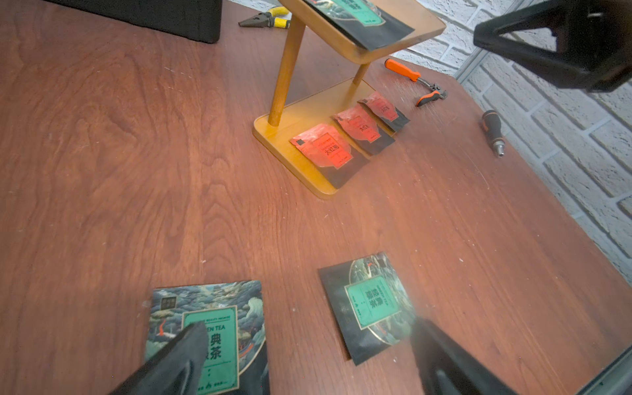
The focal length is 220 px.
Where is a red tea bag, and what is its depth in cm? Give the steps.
Pixel: (356, 122)
Edge pixels: (345, 110), (382, 149)
Apparent size = √((382 − 345)² + (149 − 110)²) = 54 px
True size ≈ 8.5 cm
Depth = focal length × true size / apparent size = 220 × 8.5 / 54 = 34.6 cm
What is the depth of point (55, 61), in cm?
24.4
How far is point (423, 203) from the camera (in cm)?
33.2
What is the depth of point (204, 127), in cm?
26.3
